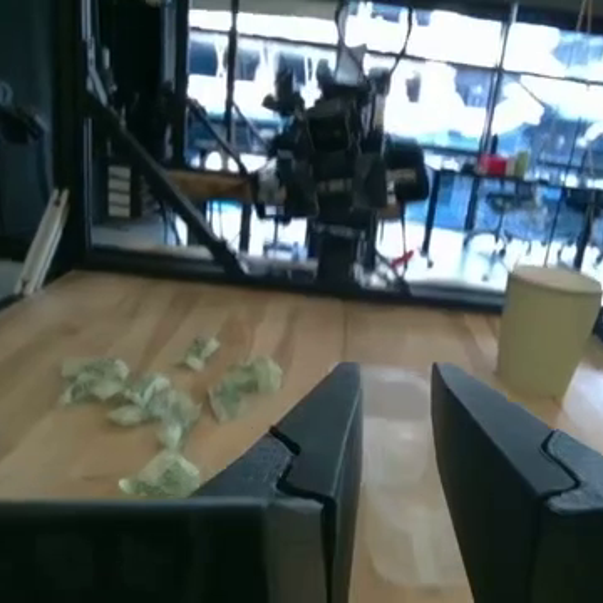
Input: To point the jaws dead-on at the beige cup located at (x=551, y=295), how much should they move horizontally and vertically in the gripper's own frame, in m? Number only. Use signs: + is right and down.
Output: [0.172, 0.123]
